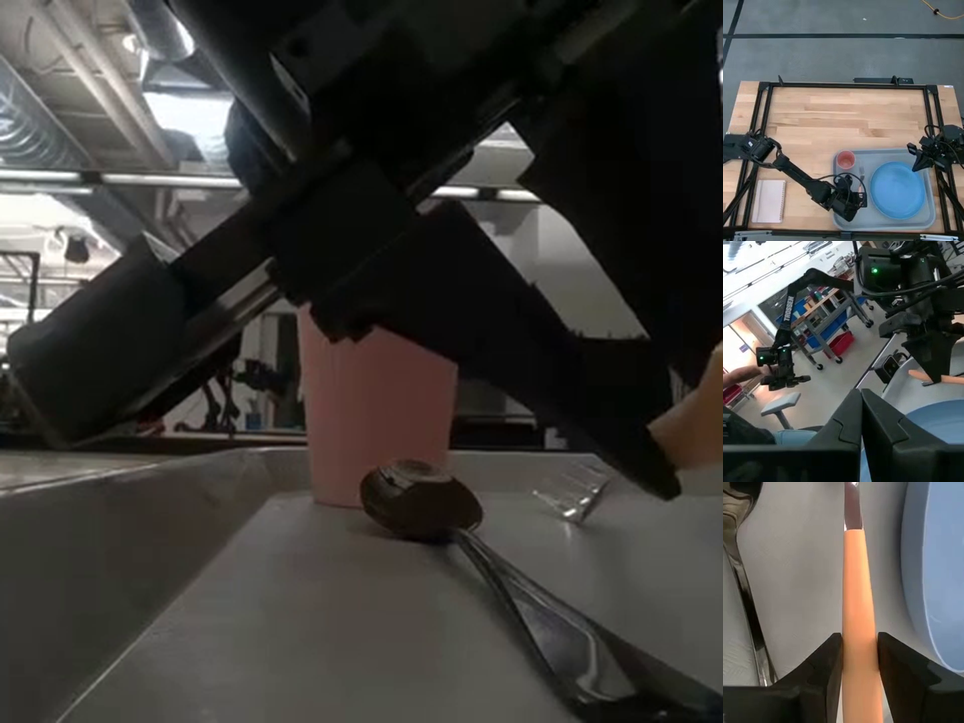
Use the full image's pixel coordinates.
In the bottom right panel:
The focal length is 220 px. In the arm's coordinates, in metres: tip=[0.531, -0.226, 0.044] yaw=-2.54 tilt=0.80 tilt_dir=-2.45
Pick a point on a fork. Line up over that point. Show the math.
Fork: at (859, 596)
Where the gripper would land: (820, 628)
Error right in the image ≈ -0.005 m (as if seen from straight overhead; perspective puts the point's pixel right of the landing spot)
Error up in the image ≈ 0.026 m
Image right, in the arm's axes = (cos(yaw), sin(yaw)) = (cos(-2.54), sin(-2.54)) = (-0.824, -0.566)
Image up, in the arm's axes = (-sin(yaw), cos(yaw)) = (0.566, -0.824)
Move = error right × image right + error up × image up = -0.005 × (-0.824, -0.566) + 0.026 × (0.566, -0.824) = (0.019, -0.019) m
Target = tip + move = (0.531, -0.226) + (0.019, -0.019) = (0.550, -0.245) m
Distance to move = √(0.019² + (-0.019)²) = 0.027 m
Lined up before moving (within 0.02 m)? 0.027 ≥ 0.02, so no
